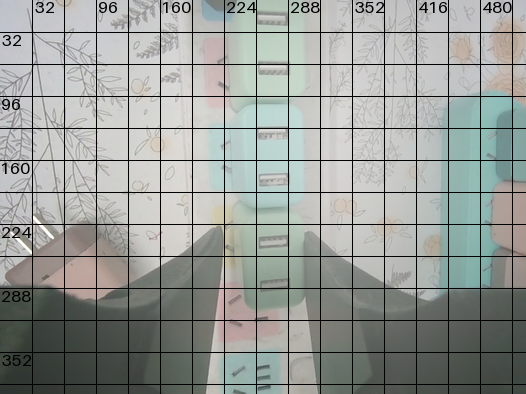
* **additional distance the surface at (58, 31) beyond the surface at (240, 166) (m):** 0.040
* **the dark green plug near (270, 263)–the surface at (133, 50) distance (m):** 0.141
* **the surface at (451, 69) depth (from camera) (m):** 0.221
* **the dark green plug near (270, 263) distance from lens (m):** 0.129
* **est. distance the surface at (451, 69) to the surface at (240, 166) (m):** 0.181
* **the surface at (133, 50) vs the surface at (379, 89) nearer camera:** surface at (133, 50)
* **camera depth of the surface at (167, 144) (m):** 0.188
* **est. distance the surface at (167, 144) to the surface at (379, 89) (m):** 0.140
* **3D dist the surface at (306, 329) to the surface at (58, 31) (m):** 0.213
